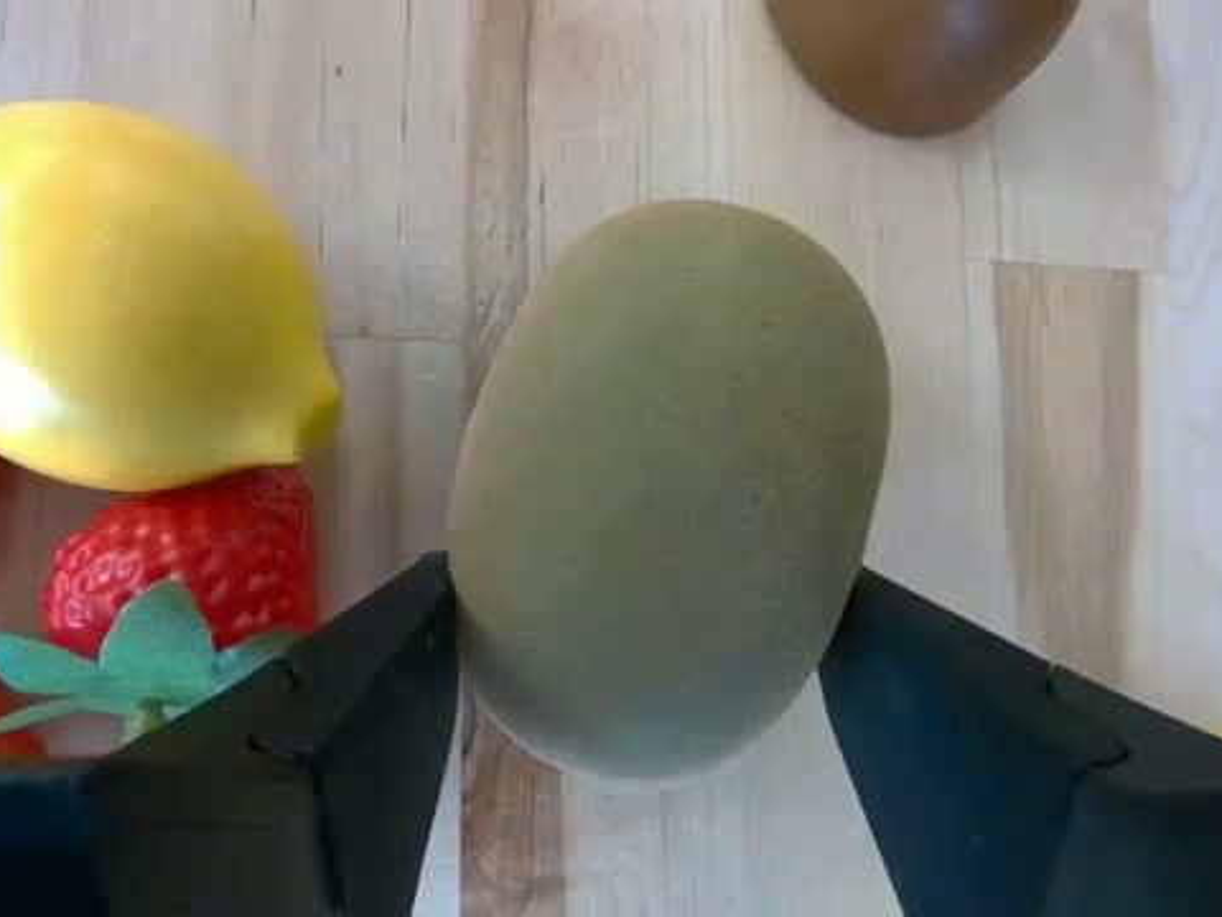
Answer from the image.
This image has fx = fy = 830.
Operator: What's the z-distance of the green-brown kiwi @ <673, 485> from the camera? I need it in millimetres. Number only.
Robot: 84
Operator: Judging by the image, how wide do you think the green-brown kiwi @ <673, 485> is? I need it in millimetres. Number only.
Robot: 46
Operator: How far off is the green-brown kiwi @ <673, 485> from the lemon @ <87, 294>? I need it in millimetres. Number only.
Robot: 62
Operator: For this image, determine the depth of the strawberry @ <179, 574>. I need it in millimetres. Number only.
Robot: 90
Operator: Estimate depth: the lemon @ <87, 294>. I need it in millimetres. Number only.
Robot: 83
